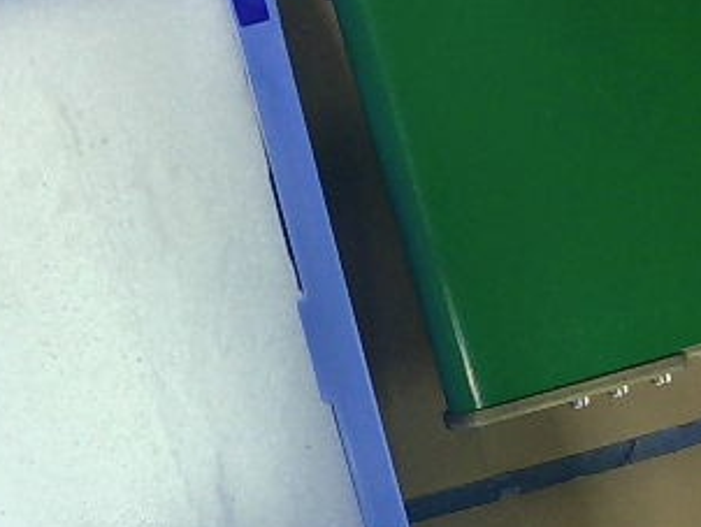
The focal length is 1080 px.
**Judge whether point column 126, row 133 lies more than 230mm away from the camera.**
yes

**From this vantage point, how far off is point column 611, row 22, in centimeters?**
37.2cm

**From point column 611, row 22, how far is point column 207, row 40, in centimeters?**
14.4cm

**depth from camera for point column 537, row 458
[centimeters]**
44.1cm

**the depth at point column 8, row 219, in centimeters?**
40.4cm

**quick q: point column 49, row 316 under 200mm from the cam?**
no

